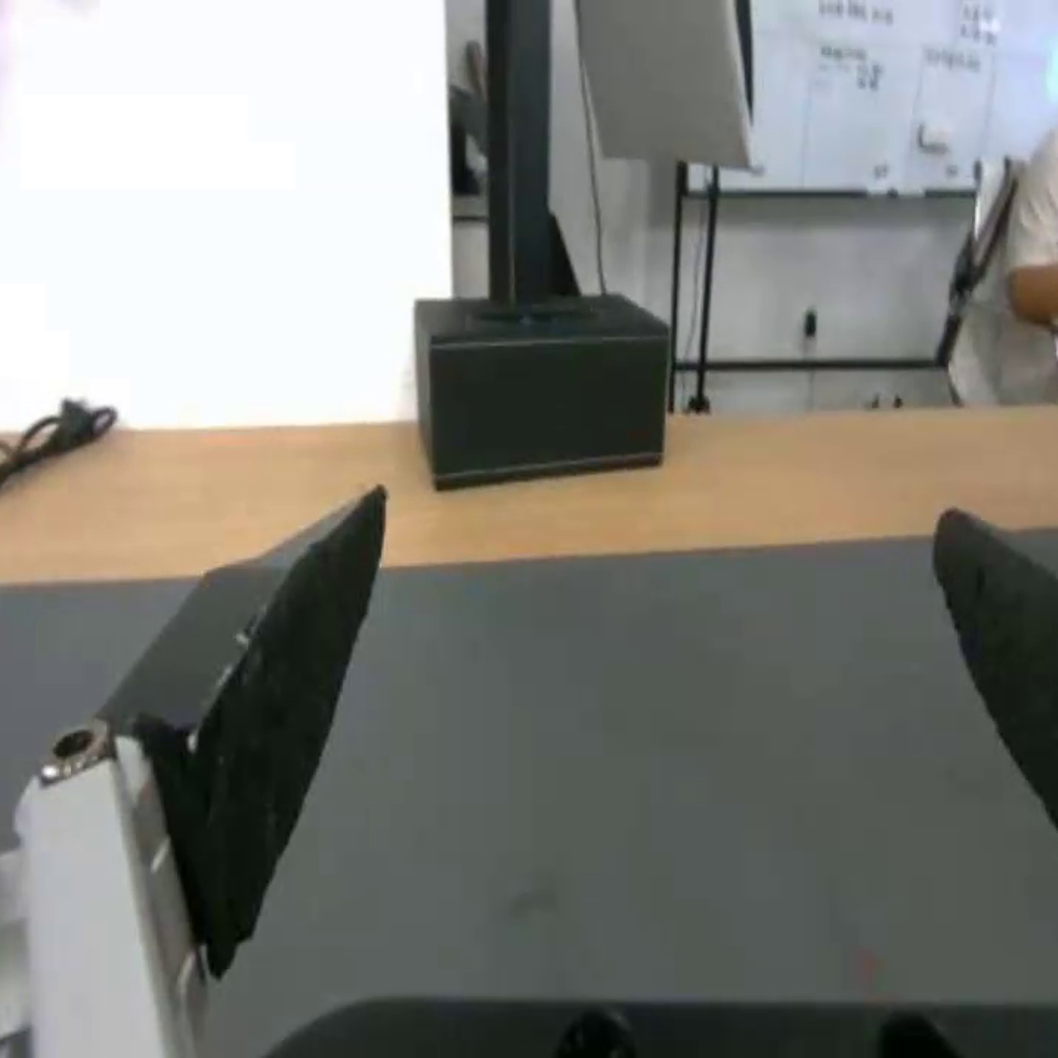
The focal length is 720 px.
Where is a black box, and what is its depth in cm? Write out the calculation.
Location: (545, 389)
Endpoints: (419, 395), (665, 388)
Size in the image = sqrt((665 - 419)^2 + (395 - 388)^2) = 246 px
True size ≈ 20.6 cm
Distance = focal length * true size / size in the image = 720 * 20.6 / 246 = 60.3 cm
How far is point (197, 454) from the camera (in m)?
0.641
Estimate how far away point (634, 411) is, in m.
0.619
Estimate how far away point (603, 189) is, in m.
2.832
